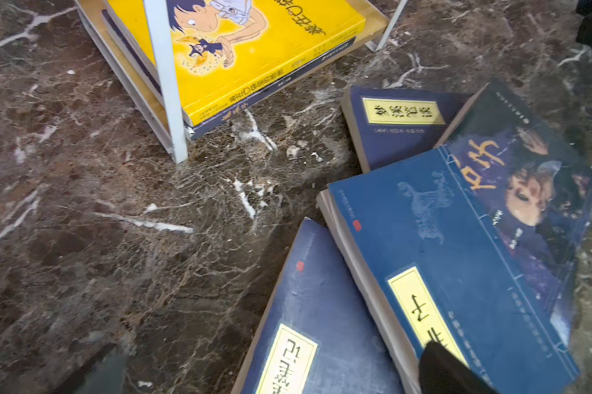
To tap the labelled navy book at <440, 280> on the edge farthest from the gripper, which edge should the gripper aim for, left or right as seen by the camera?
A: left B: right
B

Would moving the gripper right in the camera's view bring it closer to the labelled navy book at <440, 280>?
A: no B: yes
B

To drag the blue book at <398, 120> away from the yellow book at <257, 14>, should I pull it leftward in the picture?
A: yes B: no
B

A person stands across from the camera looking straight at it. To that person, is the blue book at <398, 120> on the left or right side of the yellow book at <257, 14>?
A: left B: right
A

